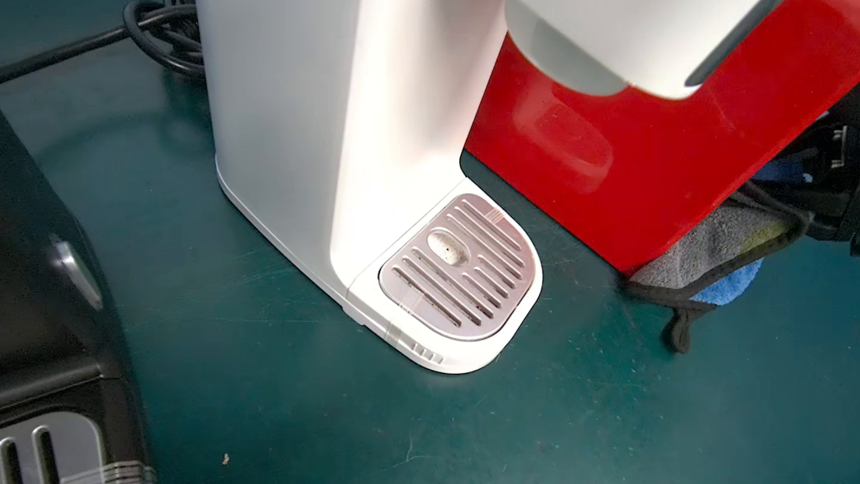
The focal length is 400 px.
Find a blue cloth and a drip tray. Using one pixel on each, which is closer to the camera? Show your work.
Blue cloth: pixel (734, 284), depth ≈ 28.6 cm
Drip tray: pixel (459, 276), depth ≈ 22.0 cm
Compare the depths: 22.0 < 28.6
Answer: drip tray
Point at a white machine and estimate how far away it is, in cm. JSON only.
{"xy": [352, 20], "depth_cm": 12.0}
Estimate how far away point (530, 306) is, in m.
0.23
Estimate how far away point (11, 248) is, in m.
0.11
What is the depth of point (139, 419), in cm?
15.8
